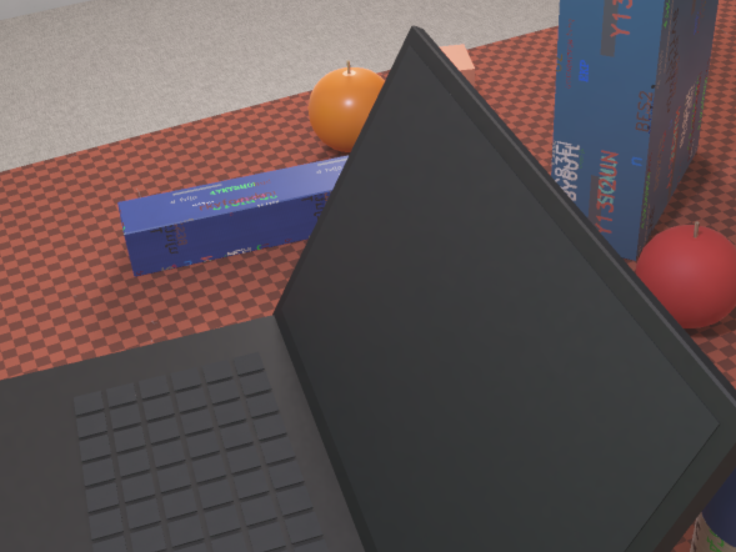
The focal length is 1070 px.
From the lens, the box seen at <226, 216> is about 0.735 metres away.
From the viewpoint of this photo, the spot at <720, 411> is 0.351 metres away.
Of the spot at <697, 125> and the spot at <134, 438>, the one nearer the lens is the spot at <134, 438>.
Relative to the camera, the spot at <268, 438> sits at a depth of 0.594 metres.
